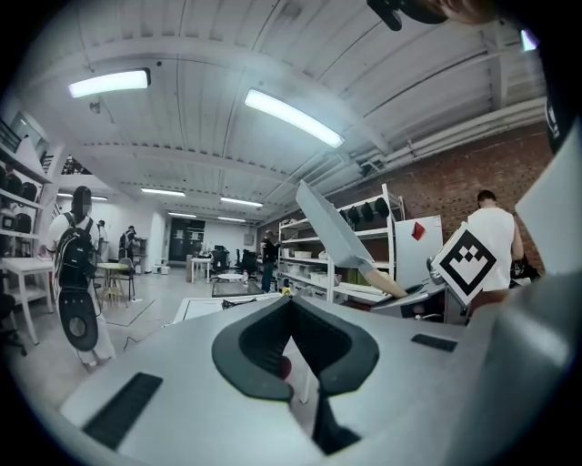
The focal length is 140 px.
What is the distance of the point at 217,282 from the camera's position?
6.293ft

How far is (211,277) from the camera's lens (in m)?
4.716

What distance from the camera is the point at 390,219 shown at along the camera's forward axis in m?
1.442

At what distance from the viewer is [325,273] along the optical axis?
2.700 m

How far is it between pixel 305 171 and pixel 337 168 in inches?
32.20

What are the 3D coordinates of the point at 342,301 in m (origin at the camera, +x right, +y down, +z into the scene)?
(0.994, 1.343, 2.344)

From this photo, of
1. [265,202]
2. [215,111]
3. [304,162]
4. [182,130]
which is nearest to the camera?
[215,111]

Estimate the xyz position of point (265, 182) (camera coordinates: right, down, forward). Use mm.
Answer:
(-640, -1302, 3533)

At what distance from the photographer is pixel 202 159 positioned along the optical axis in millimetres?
2192

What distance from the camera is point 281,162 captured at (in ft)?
8.688

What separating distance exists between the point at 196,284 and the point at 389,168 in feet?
18.753

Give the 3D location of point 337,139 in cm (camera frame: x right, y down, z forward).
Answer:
(59.5, -113.6, 147.3)

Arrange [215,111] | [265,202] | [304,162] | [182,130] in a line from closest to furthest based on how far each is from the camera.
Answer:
[215,111]
[182,130]
[304,162]
[265,202]

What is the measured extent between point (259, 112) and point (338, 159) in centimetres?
150.4

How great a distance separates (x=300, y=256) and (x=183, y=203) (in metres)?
5.367

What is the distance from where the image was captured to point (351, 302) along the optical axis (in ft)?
7.276

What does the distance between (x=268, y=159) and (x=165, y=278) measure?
5064mm

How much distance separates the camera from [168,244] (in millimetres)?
5029

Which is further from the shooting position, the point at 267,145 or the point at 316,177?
the point at 316,177

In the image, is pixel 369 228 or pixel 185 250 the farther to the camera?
pixel 185 250

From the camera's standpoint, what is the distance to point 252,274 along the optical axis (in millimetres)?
5696

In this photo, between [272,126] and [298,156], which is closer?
[272,126]

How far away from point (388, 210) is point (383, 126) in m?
1.309
